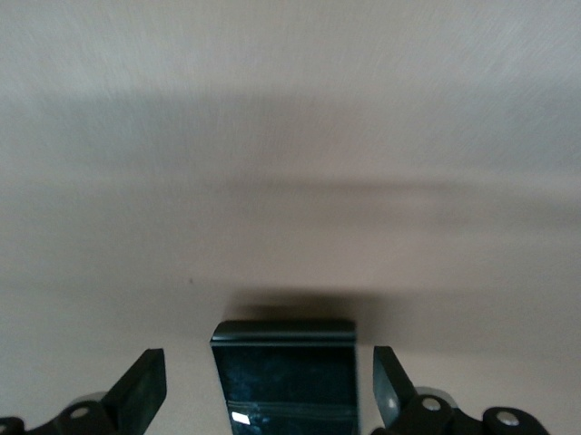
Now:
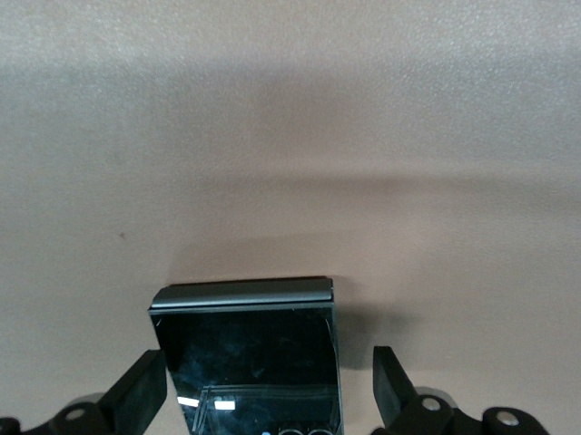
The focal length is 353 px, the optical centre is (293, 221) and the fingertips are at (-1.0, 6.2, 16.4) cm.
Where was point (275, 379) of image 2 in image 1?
[307, 400]
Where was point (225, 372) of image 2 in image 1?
[267, 394]
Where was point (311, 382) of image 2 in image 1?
[336, 404]
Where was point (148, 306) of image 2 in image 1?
[209, 339]
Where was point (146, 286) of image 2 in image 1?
[207, 321]
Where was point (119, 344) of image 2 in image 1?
[181, 364]
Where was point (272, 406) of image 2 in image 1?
[304, 424]
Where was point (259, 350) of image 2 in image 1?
[295, 377]
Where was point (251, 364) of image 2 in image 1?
[289, 388]
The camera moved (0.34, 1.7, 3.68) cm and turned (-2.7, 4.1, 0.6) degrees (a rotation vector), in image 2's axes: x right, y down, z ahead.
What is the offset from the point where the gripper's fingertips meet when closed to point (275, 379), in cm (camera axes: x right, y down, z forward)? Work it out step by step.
In image 1: (307, 400)
Lens distortion: small
Without the rotation = (307, 400) rotated by (2.7, -4.1, -0.6) degrees = (283, 379)
Disparity in x = 283 - 275 = 8 px, too small to triangulate
Estimated depth ~ 14.6 cm
Right of the camera = (x - centre x) * depth / focal length = (275 - 293) * 14.6 / 353 = -0.7 cm
Down from the camera = (y - centre y) * depth / focal length = (379 - 221) * 14.6 / 353 = 6.5 cm
From the fingertips = (right, down, depth) - fingertips = (-0.7, 6.5, 14.6) - (-1.0, 6.2, 16.4) = (0.3, 0.3, -1.8) cm
Between the fingers? yes
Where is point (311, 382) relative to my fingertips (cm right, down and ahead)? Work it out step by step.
In image 1: (336, 404)
Lens distortion: small
Without the rotation = (336, 404) rotated by (2.7, -4.1, -0.6) degrees = (312, 382)
Disparity in x = 312 - 311 = 1 px, too small to triangulate
Estimated depth ~ 14.6 cm
Right of the camera = (x - centre x) * depth / focal length = (311 - 293) * 14.6 / 353 = 0.7 cm
Down from the camera = (y - centre y) * depth / focal length = (382 - 221) * 14.6 / 353 = 6.7 cm
From the fingertips = (right, down, depth) - fingertips = (0.7, 6.7, 14.6) - (-1.0, 6.2, 16.4) = (1.7, 0.5, -1.8) cm
Between the fingers? yes
